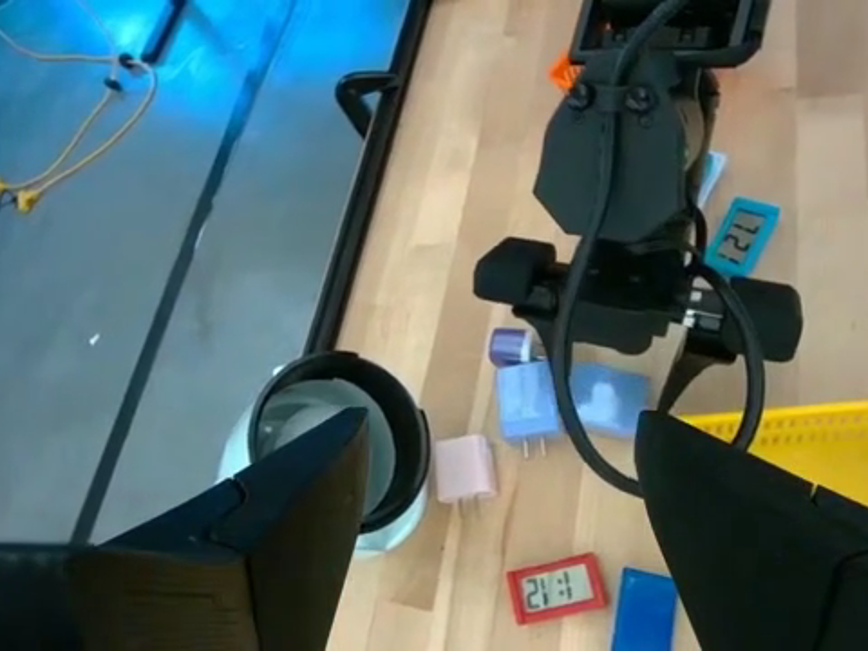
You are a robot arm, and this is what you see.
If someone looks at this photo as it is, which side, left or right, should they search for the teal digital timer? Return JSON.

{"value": "right"}

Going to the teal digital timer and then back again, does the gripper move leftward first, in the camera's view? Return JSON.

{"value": "no"}

